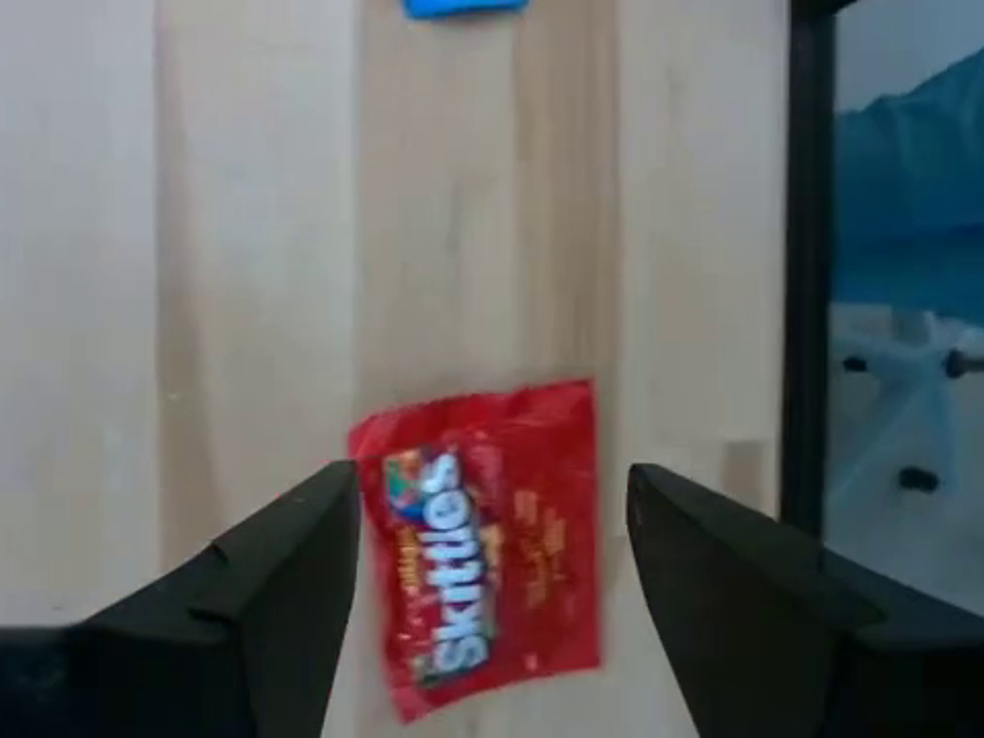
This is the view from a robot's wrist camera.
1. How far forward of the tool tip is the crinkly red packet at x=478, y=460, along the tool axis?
5.9 centimetres
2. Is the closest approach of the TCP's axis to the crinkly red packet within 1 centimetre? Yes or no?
no
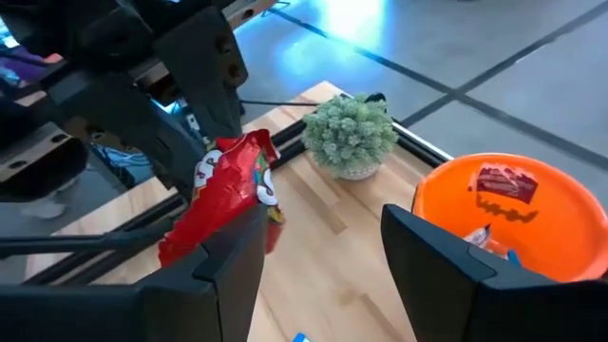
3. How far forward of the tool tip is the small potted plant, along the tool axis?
35.9 centimetres
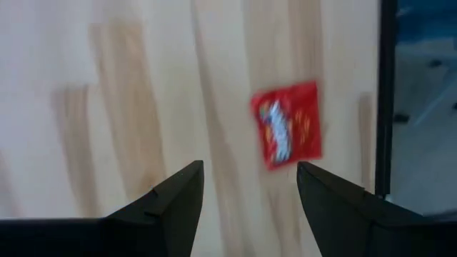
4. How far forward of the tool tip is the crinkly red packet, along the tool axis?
12.5 centimetres
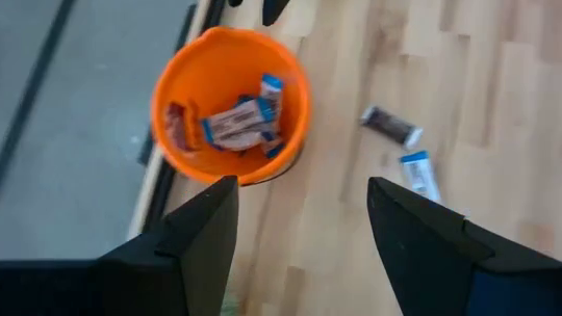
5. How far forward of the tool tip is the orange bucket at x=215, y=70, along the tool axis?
32.1 centimetres
